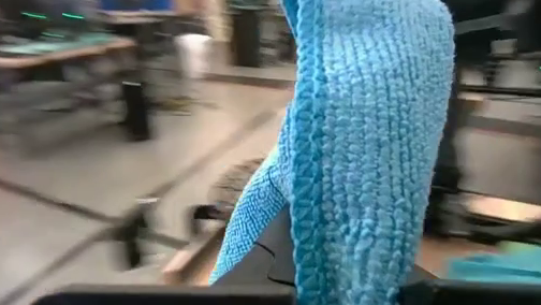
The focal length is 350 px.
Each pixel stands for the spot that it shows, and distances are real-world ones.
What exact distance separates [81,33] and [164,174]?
194.5 cm

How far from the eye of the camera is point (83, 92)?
3.489 metres

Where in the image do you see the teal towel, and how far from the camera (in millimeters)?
(347, 282), 63 millimeters

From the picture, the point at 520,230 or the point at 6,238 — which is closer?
the point at 520,230

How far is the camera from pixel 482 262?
526 millimetres

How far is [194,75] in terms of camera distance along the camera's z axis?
18.282 ft

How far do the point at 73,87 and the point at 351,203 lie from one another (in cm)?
396.0

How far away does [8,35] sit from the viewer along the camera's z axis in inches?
122.52

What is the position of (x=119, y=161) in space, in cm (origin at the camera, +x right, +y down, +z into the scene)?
(-131.7, 8.1, 306.3)

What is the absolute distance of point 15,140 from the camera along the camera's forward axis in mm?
3389

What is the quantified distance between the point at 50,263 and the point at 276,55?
4.816m

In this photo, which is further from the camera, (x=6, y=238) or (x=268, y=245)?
(x=6, y=238)

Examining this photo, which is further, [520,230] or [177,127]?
[177,127]

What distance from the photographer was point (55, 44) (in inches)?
123.73

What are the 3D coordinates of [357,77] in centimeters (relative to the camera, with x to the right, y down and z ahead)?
(1.9, -1.6, 7.4)

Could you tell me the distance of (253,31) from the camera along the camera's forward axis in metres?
5.657

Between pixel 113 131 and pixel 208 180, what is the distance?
1.585m

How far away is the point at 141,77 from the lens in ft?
11.315
